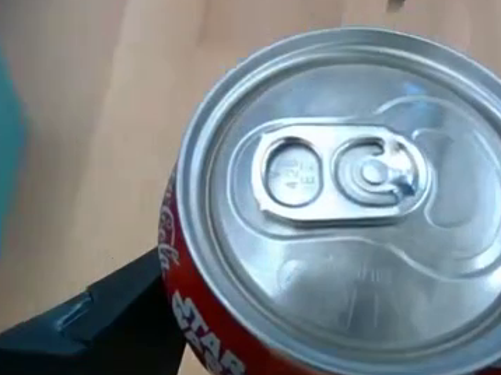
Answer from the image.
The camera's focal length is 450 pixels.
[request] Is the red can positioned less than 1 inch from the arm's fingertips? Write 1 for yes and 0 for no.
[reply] 0
